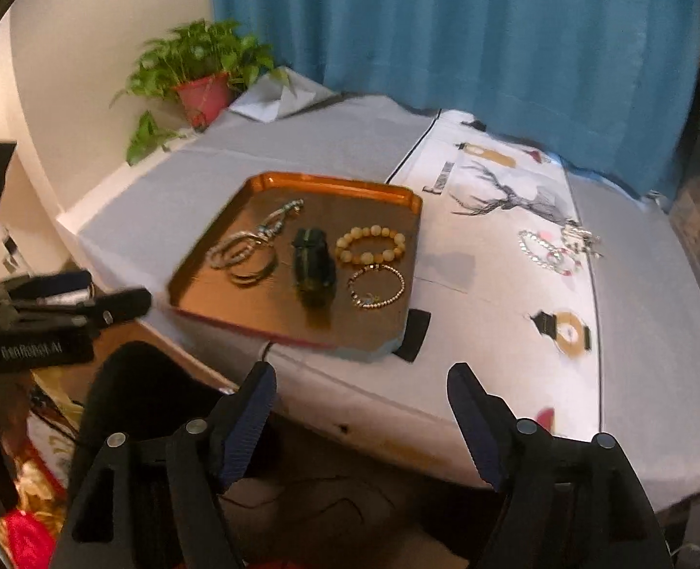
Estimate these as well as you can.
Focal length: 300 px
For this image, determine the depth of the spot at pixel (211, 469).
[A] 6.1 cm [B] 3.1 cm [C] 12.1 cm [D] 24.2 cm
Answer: [A] 6.1 cm
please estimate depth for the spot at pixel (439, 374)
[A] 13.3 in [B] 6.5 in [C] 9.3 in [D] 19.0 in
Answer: [C] 9.3 in
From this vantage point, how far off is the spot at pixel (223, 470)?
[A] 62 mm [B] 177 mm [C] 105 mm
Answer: [A] 62 mm
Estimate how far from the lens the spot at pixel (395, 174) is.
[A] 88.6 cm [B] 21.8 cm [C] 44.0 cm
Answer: [C] 44.0 cm
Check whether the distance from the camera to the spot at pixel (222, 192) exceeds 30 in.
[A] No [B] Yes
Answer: [A] No
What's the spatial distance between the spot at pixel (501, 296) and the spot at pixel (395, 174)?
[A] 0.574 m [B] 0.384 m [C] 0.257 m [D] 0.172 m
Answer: [C] 0.257 m
